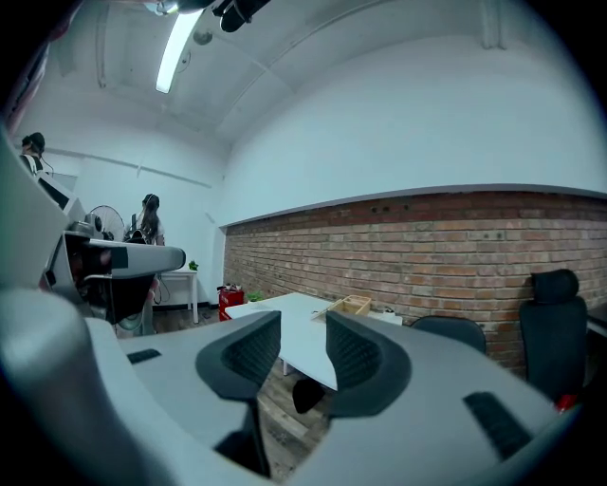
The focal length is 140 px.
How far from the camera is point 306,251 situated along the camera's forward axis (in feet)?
3.68

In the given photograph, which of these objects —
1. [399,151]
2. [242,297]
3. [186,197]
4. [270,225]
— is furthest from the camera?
[186,197]

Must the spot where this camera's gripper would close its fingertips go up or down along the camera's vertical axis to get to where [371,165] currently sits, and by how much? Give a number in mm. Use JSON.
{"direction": "up", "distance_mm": 472}

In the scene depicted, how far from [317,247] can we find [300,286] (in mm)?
347

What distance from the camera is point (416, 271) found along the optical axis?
2.076 ft

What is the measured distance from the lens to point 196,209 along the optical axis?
6.424ft

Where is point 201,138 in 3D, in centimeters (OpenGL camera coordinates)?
(-184.4, 184.4, -194.6)

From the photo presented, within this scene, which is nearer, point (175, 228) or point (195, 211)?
point (175, 228)

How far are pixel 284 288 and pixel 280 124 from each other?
1745 mm

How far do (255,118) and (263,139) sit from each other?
79.7cm

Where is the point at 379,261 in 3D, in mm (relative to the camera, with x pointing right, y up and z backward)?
(445, -127, -769)

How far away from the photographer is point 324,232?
1037 mm

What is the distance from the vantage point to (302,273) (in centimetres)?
111.8

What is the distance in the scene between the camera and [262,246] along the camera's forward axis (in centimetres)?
151.0

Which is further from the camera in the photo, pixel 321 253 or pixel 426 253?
pixel 321 253

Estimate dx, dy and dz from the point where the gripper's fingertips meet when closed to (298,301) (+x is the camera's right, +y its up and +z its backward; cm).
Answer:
(-2.6, -36.0, -80.7)

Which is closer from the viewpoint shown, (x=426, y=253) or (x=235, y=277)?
(x=426, y=253)

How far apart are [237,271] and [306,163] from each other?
158.1 cm

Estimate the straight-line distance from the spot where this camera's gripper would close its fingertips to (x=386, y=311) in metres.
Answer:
0.75

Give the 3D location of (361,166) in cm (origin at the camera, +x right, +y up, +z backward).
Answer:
(34.1, 42.6, -74.9)

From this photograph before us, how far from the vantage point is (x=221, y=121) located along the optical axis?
182.9cm

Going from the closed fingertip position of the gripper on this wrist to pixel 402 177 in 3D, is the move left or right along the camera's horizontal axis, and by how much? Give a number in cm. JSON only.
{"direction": "right", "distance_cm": 50.9}

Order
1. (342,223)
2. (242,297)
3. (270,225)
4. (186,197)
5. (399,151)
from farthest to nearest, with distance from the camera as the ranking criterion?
1. (186,197)
2. (242,297)
3. (270,225)
4. (342,223)
5. (399,151)

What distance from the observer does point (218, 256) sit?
2144 mm

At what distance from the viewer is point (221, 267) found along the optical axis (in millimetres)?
2161

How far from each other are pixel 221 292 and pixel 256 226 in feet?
3.26

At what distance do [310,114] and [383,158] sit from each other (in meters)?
0.89
